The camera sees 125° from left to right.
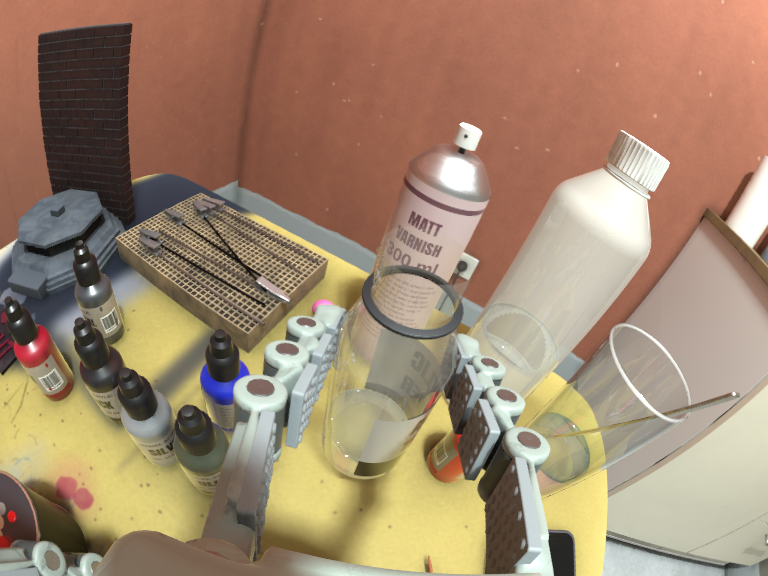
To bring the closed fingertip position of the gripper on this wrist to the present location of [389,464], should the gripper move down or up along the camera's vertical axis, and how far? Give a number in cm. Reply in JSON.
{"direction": "down", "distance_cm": 6.6}

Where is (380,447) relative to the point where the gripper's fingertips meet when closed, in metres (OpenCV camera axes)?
(-0.006, 0.044, 0.008)

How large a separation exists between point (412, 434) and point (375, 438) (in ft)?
0.06

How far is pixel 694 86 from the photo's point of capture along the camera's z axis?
1.820ft

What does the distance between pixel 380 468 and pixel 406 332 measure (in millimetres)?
106

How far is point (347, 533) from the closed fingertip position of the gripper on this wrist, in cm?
12.6

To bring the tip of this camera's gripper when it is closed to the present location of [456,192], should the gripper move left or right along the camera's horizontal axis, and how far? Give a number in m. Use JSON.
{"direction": "right", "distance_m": 0.035}

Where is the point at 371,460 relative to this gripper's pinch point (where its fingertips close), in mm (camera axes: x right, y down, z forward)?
(-10, 57, 19)

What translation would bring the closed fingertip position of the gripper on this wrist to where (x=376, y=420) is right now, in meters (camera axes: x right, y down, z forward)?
(-0.007, 0.023, -0.010)

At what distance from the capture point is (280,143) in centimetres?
117.8

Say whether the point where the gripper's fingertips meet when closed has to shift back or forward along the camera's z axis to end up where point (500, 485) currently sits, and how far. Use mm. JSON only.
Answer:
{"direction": "back", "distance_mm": 62}

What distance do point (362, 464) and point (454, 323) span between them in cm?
10.1

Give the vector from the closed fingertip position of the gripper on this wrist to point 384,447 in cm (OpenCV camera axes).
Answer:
(-0.4, 4.4, 0.8)

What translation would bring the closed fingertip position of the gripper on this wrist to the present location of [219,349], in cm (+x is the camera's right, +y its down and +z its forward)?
(-8.4, -0.1, 1.2)

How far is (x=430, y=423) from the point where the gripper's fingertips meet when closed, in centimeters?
13.5

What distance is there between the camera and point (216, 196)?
0.40m

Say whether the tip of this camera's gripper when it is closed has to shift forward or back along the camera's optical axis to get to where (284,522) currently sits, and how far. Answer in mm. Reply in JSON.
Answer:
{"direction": "forward", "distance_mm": 26}

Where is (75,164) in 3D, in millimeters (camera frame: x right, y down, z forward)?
(-326, -131, 256)

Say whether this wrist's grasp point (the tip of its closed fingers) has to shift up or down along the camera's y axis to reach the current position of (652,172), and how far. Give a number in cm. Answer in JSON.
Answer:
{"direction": "up", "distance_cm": 9.1}

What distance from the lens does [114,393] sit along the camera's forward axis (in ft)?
0.52
